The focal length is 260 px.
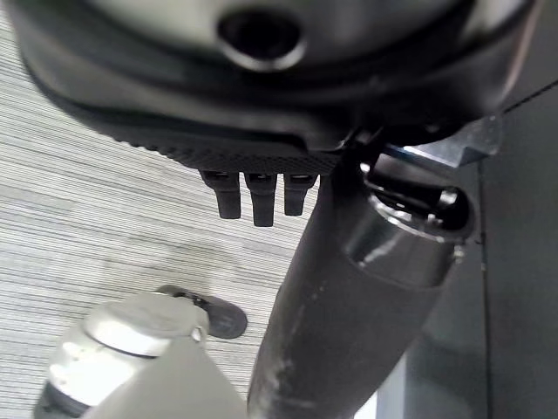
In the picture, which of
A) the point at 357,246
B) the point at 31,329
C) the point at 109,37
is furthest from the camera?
the point at 31,329

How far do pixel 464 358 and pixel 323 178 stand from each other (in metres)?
0.637

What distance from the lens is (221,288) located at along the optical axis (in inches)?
21.65

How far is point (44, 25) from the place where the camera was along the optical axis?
4.3 centimetres

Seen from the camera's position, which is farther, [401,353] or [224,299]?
[224,299]

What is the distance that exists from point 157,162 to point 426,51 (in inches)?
23.72

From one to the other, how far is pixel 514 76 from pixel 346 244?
0.046 metres

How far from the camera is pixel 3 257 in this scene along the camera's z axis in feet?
1.437

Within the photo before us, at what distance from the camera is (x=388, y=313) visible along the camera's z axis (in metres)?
0.068

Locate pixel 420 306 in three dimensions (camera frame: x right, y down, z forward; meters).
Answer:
(0.033, 0.022, 0.067)

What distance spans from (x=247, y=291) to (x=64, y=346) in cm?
37.3

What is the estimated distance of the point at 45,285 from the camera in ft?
1.482

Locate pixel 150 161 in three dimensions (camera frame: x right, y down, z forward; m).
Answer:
(-0.295, -0.122, 0.551)

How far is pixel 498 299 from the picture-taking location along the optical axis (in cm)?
56.6

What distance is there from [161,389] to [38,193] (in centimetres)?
49.8

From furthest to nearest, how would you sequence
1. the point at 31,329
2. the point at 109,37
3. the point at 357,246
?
the point at 31,329 > the point at 357,246 > the point at 109,37

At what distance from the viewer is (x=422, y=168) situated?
0.208 ft

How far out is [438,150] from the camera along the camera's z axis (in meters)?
0.062

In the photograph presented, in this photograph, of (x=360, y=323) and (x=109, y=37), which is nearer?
(x=109, y=37)

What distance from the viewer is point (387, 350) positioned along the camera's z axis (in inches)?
2.87

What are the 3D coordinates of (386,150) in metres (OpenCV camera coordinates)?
(0.023, -0.017, 0.063)

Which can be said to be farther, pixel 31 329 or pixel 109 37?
pixel 31 329

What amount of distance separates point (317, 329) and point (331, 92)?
61 millimetres
